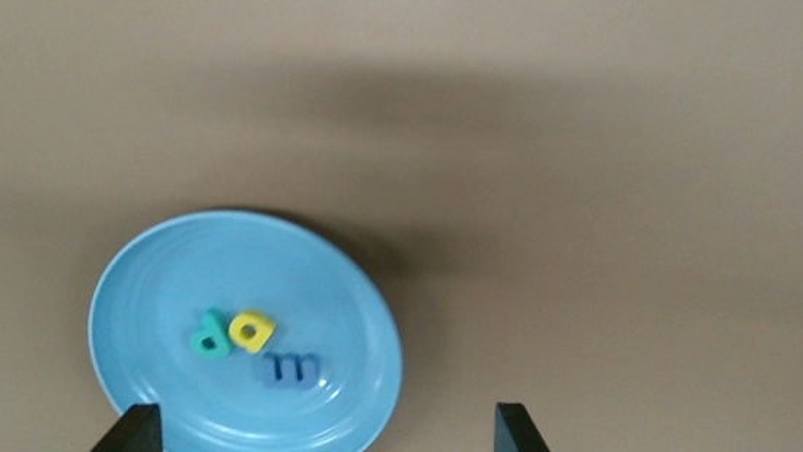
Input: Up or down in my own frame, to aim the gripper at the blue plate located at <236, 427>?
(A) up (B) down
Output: (B)
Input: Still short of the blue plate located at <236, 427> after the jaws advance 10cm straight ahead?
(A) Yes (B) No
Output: (A)
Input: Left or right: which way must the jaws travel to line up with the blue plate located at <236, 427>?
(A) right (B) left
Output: (B)
